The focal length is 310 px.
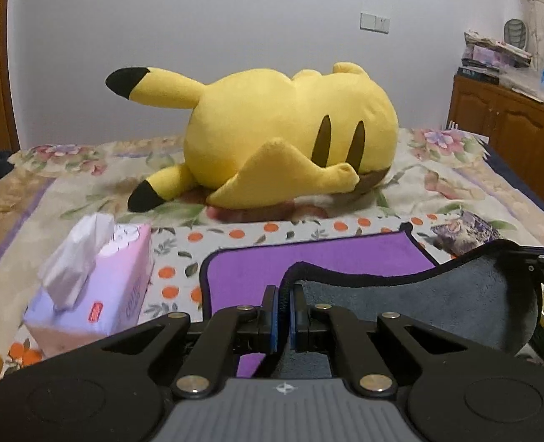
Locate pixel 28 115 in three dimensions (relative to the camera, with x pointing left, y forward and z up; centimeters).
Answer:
(136.5, 125.7, 58.0)

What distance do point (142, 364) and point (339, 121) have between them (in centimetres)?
49.3

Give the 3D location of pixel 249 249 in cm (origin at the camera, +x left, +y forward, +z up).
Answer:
(2.9, 39.1, -3.5)

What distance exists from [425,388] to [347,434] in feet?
0.07

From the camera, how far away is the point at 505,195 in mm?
620

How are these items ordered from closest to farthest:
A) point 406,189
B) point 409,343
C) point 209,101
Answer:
point 409,343, point 209,101, point 406,189

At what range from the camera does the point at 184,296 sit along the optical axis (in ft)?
1.04

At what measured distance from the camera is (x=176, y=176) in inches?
21.09

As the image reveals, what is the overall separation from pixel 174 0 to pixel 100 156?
1000 mm

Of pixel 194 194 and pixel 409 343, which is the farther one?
pixel 194 194

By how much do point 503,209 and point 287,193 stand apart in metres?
0.49

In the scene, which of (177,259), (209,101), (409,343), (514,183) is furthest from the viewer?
(514,183)

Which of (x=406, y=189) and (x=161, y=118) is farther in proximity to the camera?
(x=161, y=118)

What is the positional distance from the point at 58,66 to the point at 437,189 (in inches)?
68.58

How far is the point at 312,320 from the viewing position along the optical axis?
10.5 centimetres

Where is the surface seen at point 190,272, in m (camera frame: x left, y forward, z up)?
(0.096, 0.352, -0.060)

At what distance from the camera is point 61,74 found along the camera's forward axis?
1.20 meters

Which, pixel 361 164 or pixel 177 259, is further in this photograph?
pixel 361 164

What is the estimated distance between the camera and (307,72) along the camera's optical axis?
536 mm

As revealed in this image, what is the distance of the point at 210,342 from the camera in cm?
7.9

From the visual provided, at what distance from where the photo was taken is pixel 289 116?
1.572ft

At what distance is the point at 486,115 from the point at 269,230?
160.1cm

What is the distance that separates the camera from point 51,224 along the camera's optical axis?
17.22 inches
